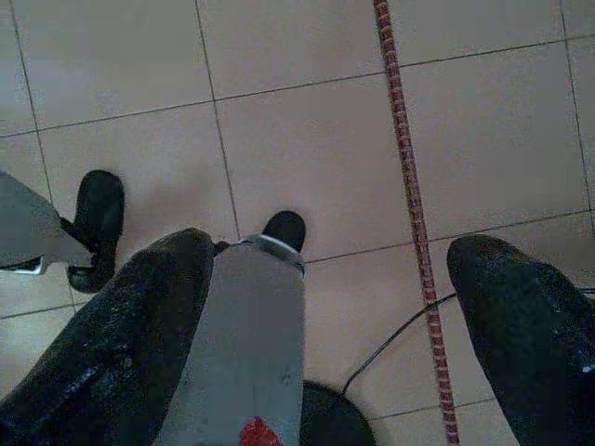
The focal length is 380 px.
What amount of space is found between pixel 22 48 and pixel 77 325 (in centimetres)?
73.9

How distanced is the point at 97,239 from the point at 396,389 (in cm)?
56.5

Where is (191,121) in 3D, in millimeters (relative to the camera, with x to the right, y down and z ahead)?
(-176, -161, 618)

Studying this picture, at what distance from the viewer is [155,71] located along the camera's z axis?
0.610 metres

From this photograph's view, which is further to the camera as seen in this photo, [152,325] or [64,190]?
[64,190]

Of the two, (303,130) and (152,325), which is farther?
(303,130)

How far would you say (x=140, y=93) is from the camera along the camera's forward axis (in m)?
0.612

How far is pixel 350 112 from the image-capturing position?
2.042 feet

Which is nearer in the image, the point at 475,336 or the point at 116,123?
the point at 475,336

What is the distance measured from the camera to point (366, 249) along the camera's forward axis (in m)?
0.639

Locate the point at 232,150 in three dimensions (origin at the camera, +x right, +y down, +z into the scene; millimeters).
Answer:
(-107, -114, 623)

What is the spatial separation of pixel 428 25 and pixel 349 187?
0.980 feet

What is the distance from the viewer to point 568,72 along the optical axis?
0.634 metres

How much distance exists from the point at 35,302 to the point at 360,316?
0.550 meters

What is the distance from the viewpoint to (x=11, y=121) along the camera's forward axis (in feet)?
1.992

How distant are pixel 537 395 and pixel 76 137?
70.3cm

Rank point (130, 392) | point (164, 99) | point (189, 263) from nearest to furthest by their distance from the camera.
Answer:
point (130, 392), point (189, 263), point (164, 99)

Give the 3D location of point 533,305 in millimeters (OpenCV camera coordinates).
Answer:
(43, 16, 67)

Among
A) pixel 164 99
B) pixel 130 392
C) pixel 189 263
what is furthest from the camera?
pixel 164 99

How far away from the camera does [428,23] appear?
0.616 metres

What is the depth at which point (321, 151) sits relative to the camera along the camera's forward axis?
626mm

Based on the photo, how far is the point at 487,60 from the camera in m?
0.626

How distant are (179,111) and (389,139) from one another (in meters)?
0.351
